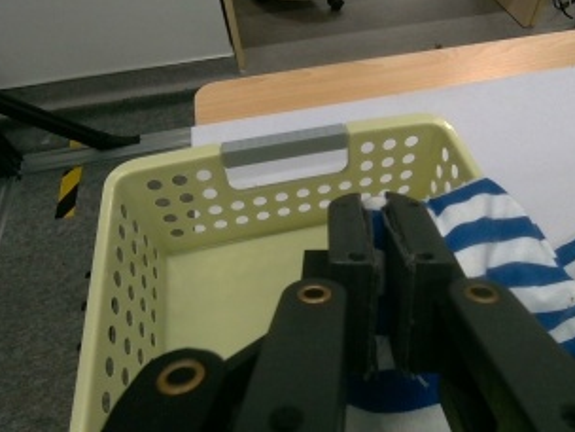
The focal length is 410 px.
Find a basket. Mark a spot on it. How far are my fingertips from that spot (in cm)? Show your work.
Where the fingertips would meet: at (366, 231), depth ≈ 11.4 cm
Basket: at (205, 237), depth ≈ 29.4 cm
Forward = object depth - fingertip depth = 29.4 - 11.4 = 18.0 cm
Right of the fingertips ≈ -10.0 cm
Down from the fingertips ≈ 1.6 cm
Distance = √(forward² + right² + down²) = √(18.0² + (-10.0)² + 1.6²) = 20.7 cm
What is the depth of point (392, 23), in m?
1.656
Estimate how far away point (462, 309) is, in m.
0.067
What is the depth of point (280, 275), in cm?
28.7
